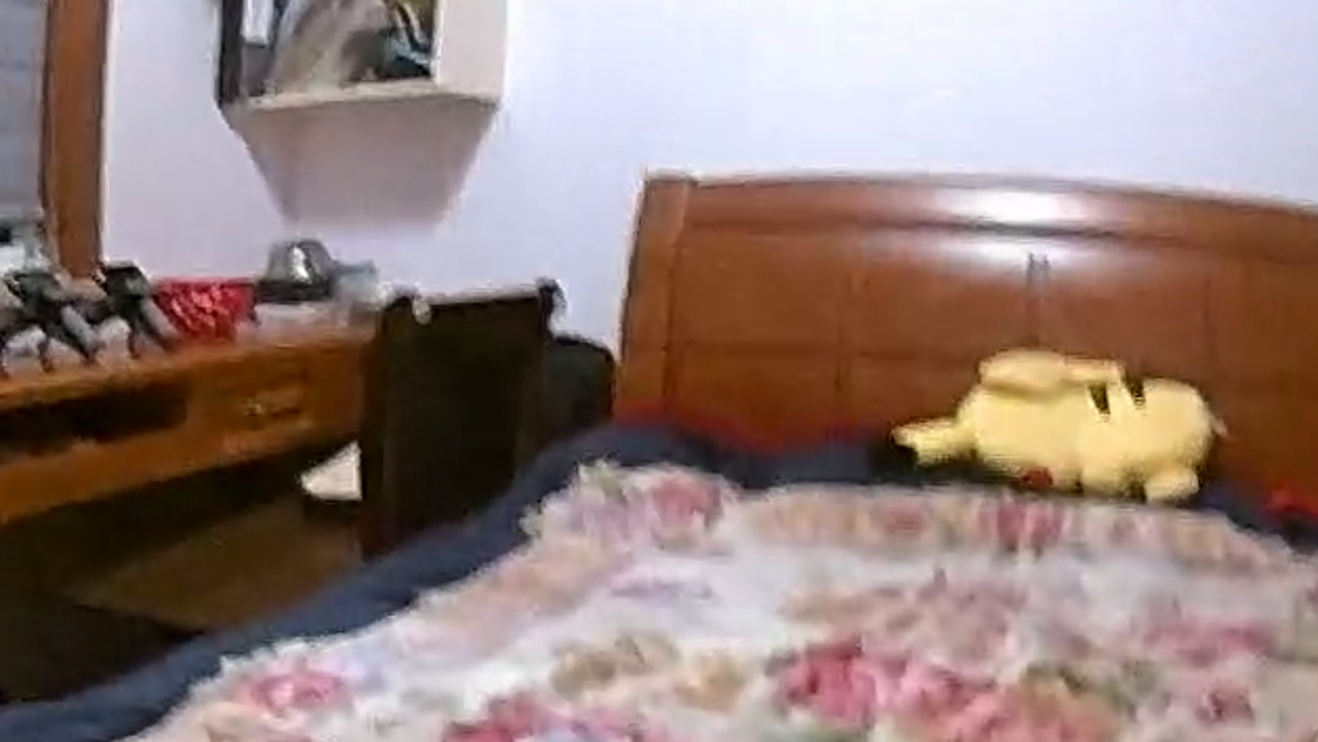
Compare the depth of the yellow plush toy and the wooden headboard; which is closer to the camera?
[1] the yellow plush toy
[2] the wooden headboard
[1] the yellow plush toy
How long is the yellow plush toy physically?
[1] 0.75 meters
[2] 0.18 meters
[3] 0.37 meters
[3] 0.37 meters
